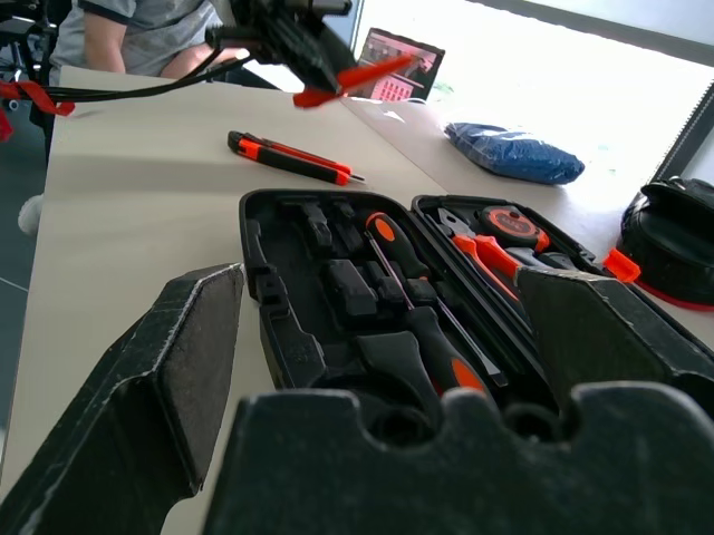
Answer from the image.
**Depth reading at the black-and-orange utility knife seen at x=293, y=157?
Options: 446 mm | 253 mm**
446 mm

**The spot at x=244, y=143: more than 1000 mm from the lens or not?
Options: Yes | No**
No

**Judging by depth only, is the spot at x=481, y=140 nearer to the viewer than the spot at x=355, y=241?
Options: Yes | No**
No

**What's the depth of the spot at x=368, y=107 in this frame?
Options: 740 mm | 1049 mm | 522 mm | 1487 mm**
740 mm

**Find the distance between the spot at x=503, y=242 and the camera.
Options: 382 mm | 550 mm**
382 mm

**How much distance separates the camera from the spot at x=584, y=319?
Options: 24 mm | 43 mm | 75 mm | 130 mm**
75 mm

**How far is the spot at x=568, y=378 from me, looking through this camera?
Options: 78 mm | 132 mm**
78 mm

